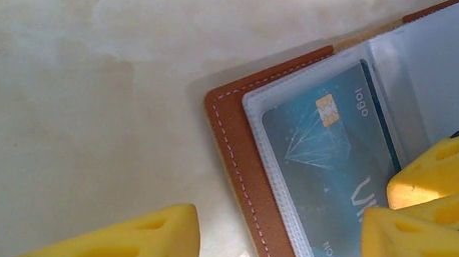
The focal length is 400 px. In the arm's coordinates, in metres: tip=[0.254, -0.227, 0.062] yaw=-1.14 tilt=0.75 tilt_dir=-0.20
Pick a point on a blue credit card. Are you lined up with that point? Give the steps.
Blue credit card: at (329, 139)
Going straight down, the gripper lands at: (210, 196)
Offset right in the image ≈ 0.042 m
Offset up in the image ≈ 0.020 m
Image right, in the arm's axes = (cos(yaw), sin(yaw)) = (cos(-1.14), sin(-1.14)) = (0.418, -0.909)
Image up, in the arm's axes = (-sin(yaw), cos(yaw)) = (0.909, 0.418)
Move = offset right × image right + offset up × image up = 0.042 × (0.418, -0.909) + 0.020 × (0.909, 0.418) = (0.036, -0.030) m
New position = tip + move = (0.254, -0.227) + (0.036, -0.030) = (0.290, -0.257) m
Length of the move = √(0.036² + (-0.030)²) = 0.047 m
Lined up (within 0.02 m)? 0.047 ≥ 0.02, so no
